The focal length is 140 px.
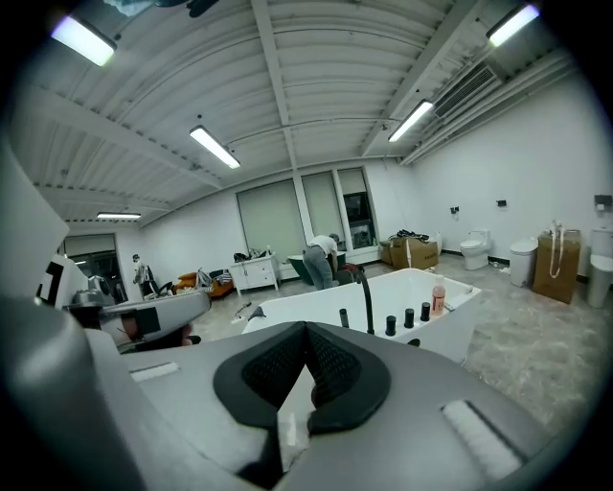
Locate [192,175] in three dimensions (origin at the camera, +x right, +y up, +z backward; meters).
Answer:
(-2.100, 1.338, -2.113)

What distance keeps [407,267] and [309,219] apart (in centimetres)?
231.4

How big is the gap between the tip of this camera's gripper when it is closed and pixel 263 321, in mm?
1067

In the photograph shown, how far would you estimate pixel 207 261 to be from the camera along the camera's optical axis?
3381mm

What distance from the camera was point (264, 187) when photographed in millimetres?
3382

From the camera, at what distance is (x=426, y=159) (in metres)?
2.474

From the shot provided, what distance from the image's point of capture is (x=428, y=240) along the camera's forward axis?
2.387 m

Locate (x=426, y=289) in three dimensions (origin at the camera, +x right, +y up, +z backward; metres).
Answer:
(0.938, -0.320, -0.910)

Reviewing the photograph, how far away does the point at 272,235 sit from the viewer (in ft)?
11.501

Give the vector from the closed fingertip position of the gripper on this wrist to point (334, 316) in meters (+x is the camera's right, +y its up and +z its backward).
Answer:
(0.244, -0.519, -1.014)

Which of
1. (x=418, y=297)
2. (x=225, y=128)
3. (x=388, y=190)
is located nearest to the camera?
(x=418, y=297)

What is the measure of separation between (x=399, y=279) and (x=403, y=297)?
169 millimetres

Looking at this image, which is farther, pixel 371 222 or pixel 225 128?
pixel 371 222

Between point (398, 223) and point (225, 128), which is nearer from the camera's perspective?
point (225, 128)

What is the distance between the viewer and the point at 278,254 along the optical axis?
3.552 meters

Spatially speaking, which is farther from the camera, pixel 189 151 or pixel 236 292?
pixel 236 292

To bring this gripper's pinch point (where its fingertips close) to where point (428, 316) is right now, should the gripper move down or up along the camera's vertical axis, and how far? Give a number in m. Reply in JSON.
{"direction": "down", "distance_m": 0.263}

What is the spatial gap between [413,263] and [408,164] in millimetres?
2762

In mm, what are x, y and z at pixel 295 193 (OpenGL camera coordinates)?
(-262, 1347, -3414)

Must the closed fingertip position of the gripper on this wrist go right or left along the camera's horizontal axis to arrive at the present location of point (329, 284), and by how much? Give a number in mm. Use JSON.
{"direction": "right", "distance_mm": 338}

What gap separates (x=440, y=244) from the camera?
2488mm

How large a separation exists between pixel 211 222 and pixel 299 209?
230.2 cm

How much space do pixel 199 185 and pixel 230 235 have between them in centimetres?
144.3

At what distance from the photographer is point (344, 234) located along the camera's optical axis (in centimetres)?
343.0

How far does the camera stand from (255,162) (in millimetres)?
2710

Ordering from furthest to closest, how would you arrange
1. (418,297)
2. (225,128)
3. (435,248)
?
(435,248) > (225,128) > (418,297)

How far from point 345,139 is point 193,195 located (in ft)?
12.422
